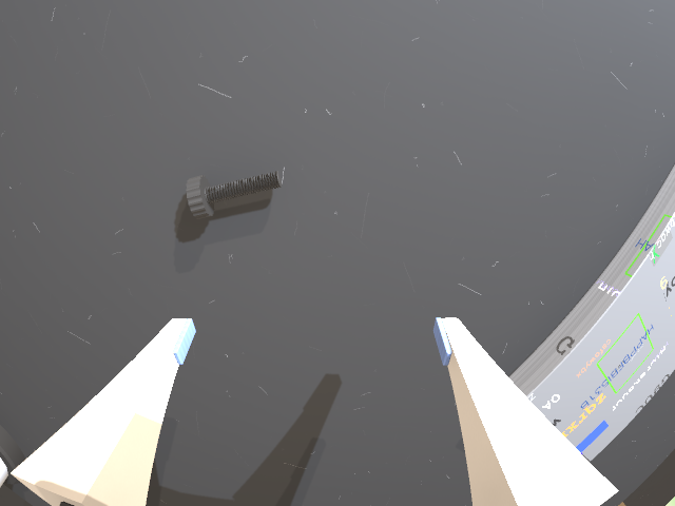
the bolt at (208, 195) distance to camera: 15.1 cm
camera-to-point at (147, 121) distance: 15.0 cm
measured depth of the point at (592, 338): 18.1 cm
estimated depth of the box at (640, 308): 18.0 cm
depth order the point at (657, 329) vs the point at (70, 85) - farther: The point at (657, 329)
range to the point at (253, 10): 13.9 cm
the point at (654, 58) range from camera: 15.5 cm
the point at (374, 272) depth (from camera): 18.2 cm
